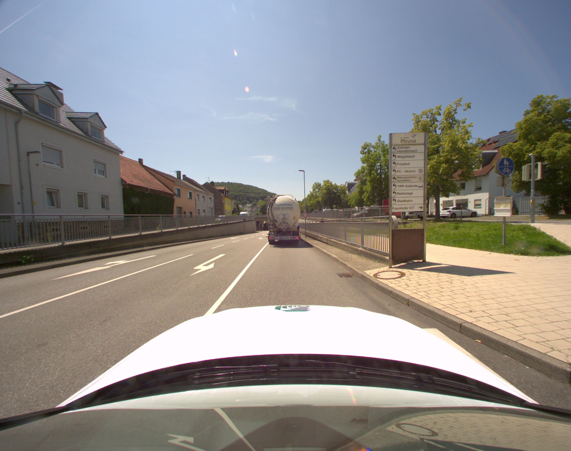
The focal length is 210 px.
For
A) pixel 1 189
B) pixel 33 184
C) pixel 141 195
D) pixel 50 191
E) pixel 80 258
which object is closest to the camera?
pixel 80 258

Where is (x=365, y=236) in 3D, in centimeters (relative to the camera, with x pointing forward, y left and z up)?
(868, -308, -50)

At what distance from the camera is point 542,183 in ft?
56.8

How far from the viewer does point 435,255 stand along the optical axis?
22.5 feet

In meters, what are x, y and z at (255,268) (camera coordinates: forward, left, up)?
(7.45, 1.19, -1.53)

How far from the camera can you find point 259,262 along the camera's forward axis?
8.84 metres

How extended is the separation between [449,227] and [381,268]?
352 inches

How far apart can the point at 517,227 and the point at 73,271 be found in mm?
17425

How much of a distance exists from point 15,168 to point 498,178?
45978mm

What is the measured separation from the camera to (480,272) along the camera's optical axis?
4759mm

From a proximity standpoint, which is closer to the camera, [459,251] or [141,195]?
[459,251]

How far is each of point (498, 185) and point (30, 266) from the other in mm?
42203

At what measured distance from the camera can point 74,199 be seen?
1609cm

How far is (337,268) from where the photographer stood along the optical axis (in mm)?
7260

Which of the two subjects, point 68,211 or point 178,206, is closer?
point 68,211

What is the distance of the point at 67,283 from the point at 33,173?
529 inches

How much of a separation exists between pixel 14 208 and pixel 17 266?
8.49 metres

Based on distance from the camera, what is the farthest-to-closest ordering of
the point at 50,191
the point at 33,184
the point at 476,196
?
the point at 476,196, the point at 50,191, the point at 33,184

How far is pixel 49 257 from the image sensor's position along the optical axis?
861 cm

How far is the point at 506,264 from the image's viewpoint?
5327mm

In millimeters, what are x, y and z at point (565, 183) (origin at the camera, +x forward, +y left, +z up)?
(16343, -21137, 3078)

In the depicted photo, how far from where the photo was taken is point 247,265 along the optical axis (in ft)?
26.9

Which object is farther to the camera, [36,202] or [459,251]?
[36,202]
